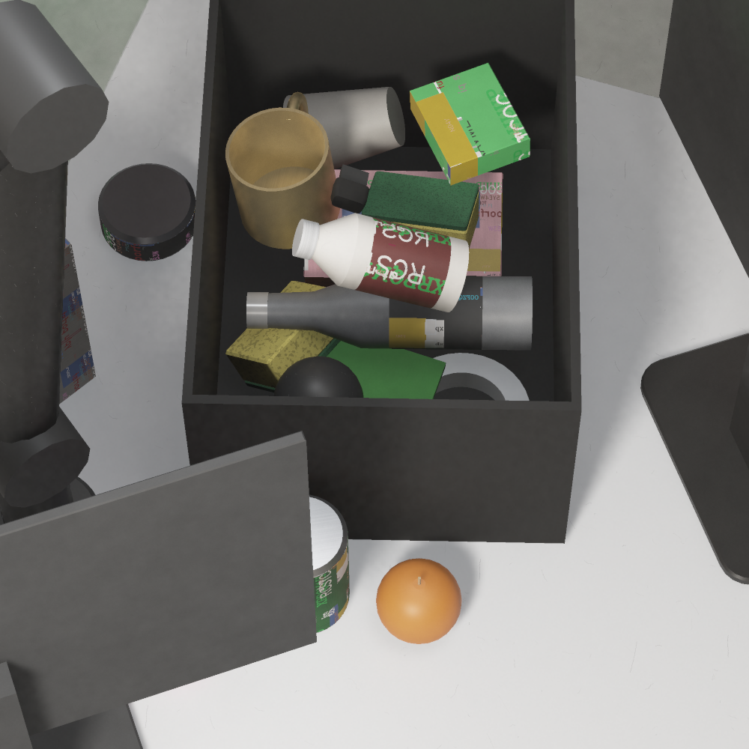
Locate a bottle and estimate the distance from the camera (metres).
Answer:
[386,259], 2.080 metres

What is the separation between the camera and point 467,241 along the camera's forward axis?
2.170 m

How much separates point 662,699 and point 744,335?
1.126 feet

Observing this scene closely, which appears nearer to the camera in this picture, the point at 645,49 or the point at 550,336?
the point at 550,336

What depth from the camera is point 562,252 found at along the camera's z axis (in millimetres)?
2161

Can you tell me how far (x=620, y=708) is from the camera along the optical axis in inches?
83.30

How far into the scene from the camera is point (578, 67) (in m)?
3.337

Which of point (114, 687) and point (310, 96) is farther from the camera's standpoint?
point (310, 96)

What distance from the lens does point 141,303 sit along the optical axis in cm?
230.9

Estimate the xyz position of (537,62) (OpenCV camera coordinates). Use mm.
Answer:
(139, -266, 2278)

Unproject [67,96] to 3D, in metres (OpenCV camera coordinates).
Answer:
(-0.193, -0.175, 1.679)

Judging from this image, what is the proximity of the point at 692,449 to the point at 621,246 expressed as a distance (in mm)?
214

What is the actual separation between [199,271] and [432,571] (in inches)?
11.83

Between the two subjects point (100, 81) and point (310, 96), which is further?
point (100, 81)

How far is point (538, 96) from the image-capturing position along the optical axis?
231.9cm

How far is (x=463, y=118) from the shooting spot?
2.195 metres

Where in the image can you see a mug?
(281, 172)

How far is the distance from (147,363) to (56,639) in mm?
484

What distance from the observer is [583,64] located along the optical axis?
3.339 metres
